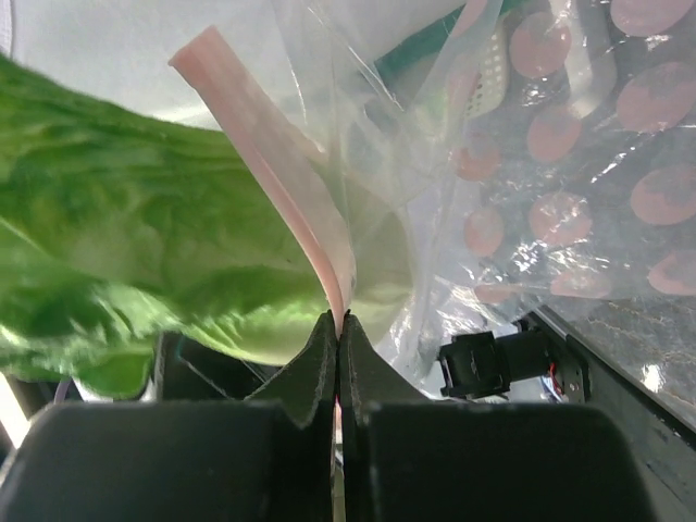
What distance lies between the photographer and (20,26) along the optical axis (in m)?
0.267

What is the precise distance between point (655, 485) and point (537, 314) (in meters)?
0.240

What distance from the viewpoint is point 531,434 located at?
0.033 metres

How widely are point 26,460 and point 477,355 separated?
22.06 inches

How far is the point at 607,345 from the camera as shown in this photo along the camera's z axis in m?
0.421

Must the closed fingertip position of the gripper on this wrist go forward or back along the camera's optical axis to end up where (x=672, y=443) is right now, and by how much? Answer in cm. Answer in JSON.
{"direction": "forward", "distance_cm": 20.0}

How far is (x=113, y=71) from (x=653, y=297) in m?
0.427

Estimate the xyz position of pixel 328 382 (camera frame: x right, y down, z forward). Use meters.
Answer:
(-0.003, 0.025, 0.088)

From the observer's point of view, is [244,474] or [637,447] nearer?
[244,474]

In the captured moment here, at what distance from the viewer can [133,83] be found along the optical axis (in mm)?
280

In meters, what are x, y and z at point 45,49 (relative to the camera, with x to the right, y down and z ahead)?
(-0.195, -0.138, 0.272)

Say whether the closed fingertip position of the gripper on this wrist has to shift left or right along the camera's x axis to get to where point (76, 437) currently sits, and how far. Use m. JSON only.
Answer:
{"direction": "left", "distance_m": 0.019}

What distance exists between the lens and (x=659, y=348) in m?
0.337

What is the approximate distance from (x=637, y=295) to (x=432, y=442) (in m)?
0.394

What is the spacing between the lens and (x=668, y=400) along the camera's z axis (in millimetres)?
342

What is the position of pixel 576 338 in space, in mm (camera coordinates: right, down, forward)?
(267, 89, 489)

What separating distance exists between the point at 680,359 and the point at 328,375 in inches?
13.52

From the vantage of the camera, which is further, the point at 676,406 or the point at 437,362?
the point at 437,362

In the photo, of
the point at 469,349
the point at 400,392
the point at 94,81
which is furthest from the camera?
the point at 469,349

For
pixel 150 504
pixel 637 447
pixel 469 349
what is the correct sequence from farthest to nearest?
pixel 469 349, pixel 637 447, pixel 150 504

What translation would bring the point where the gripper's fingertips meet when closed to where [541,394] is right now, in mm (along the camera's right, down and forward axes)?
(297, 179, 489)

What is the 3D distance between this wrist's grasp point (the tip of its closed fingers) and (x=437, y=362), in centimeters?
44.2

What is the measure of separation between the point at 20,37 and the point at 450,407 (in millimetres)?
356

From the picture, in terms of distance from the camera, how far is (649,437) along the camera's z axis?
14.94 inches

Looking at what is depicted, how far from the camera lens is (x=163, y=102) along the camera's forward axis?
0.286m

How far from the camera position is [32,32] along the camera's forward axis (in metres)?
0.268

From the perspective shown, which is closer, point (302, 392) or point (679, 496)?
point (302, 392)
